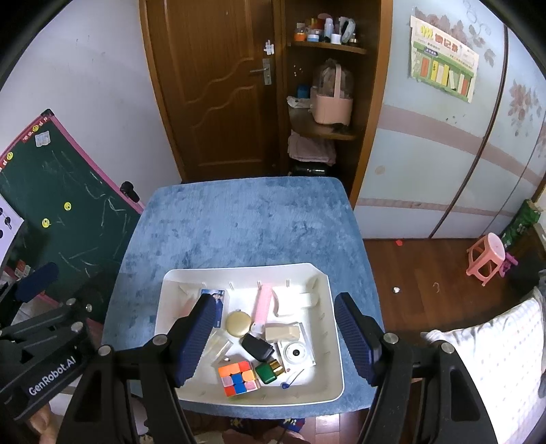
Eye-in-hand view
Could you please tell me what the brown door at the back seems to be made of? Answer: Wood, by its look
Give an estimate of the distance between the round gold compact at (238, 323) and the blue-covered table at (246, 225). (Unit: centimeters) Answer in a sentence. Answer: The actual distance between the round gold compact at (238, 323) and the blue-covered table at (246, 225) is close to 25.1 centimetres.
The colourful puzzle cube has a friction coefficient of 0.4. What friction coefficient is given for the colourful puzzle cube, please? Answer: 0.4
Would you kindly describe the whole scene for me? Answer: The view looks down into a room where a table with a blue cover holds a white tray full of assorted small items. Behind it are a brown door and open corner shelves, with a green chalkboard on the left and a pink stool on the reddish-brown floor to the right. Black gripper parts fill the lower corners of the photo.
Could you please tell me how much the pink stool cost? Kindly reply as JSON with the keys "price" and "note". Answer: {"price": null, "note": "The price of the stool can't be told from the photo."}
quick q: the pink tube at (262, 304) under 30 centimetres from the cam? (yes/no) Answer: no
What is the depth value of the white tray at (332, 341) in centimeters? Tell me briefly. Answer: The white tray at (332, 341) sits 30.2 centimetres from the camera.
